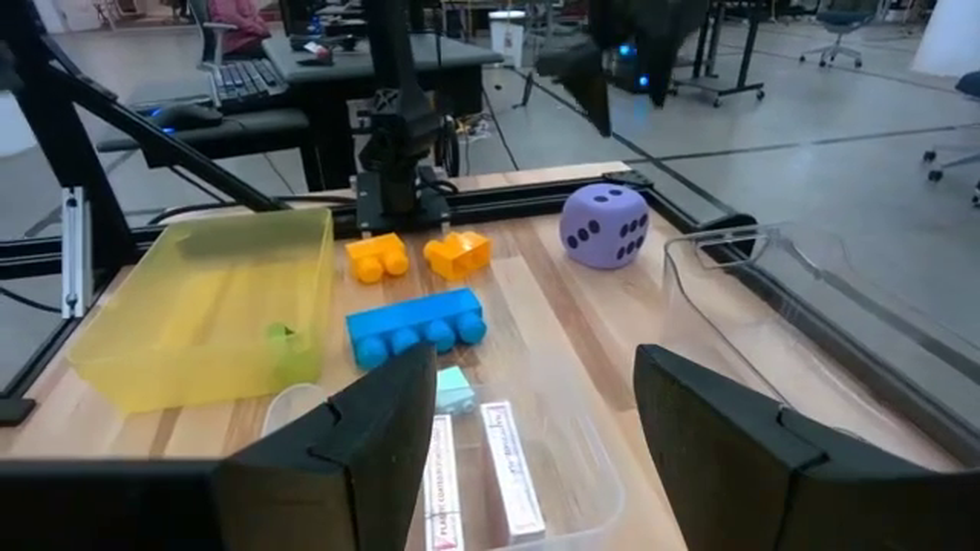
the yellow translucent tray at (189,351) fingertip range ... 14.7 in
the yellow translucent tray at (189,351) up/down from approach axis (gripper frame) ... down by 5.3 in
